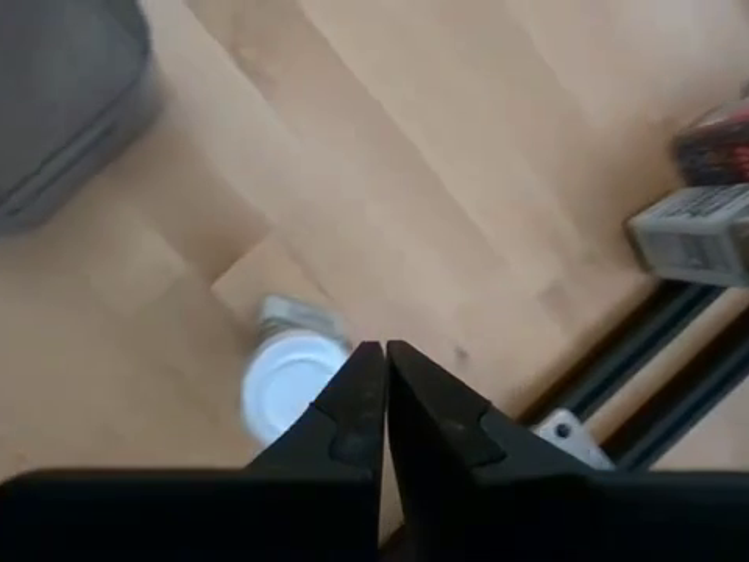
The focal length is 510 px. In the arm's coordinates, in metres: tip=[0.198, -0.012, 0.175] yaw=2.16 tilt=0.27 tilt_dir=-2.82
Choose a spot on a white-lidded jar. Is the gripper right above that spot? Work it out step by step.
White-lidded jar: pixel (748, 234)
Spot straight below the gripper: (331, 281)
Gap right in the image ≈ 0.190 m
Gap up in the image ≈ 0.028 m
Image right, in the arm's axes = (cos(yaw), sin(yaw)) = (cos(2.16), sin(2.16)) = (-0.556, 0.831)
Image up, in the arm's axes = (-sin(yaw), cos(yaw)) = (-0.831, -0.556)
Move = gap right · image right + gap up · image up = 0.190 · (-0.556, 0.831) + 0.028 · (-0.831, -0.556) = (-0.129, 0.142) m
New position = tip + move = (0.198, -0.012) + (-0.129, 0.142) = (0.069, 0.130) m
Length of the move = √((-0.129)² + 0.142²) = 0.192 m
Lined up (within 0.02 m)? 0.192 ≥ 0.02, so no
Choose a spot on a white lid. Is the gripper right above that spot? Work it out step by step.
White lid: pixel (300, 358)
Spot straight below the gripper: (331, 281)
Gap right in the image ≈ -0.019 m
Gap up in the image ≈ -0.017 m
Image right, in the arm's axes = (cos(yaw), sin(yaw)) = (cos(2.16), sin(2.16)) = (-0.556, 0.831)
Image up, in the arm's axes = (-sin(yaw), cos(yaw)) = (-0.831, -0.556)
Move = gap right · image right + gap up · image up = -0.019 · (-0.556, 0.831) + (-0.017) · (-0.831, -0.556) = (0.025, -0.006) m
New position = tip + move = (0.198, -0.012) + (0.025, -0.006) = (0.223, -0.018) m
Length of the move = √(0.025² + (-0.006)²) = 0.026 m
Lined up (within 0.02 m)? 0.026 ≥ 0.02, so no
